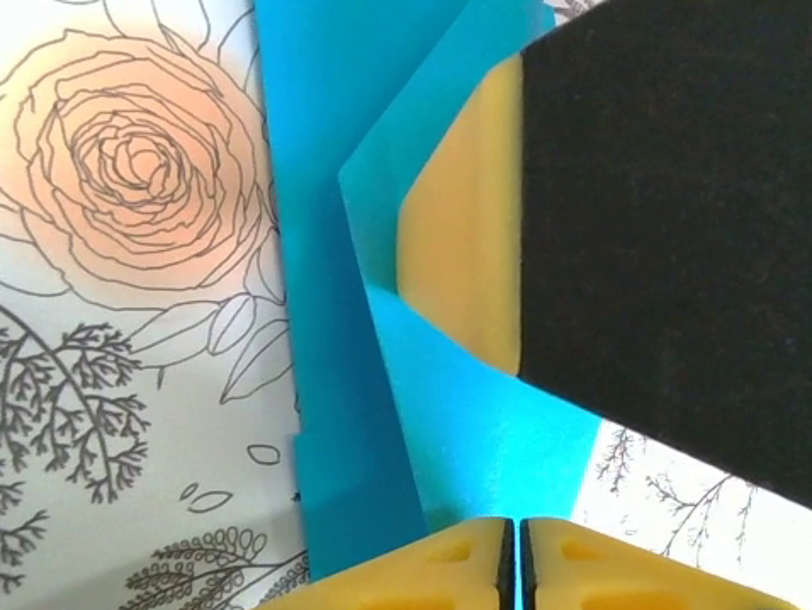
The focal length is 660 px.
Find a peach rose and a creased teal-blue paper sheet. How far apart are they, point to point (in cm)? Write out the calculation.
Peach rose: at (123, 145), depth ≈ 9.4 cm
Creased teal-blue paper sheet: at (381, 34), depth ≈ 13.1 cm
Offset in the image plane ≈ 4.3 cm
Depth offset = 13.1 − 9.4 = 3.7 cm
Total distance = √(offset in the image plane² + depth offset²) = √(4.3² + 3.7²) = 5.7 cm
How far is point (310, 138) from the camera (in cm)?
11.6
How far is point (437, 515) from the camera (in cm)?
11.8
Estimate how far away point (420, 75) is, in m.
0.128
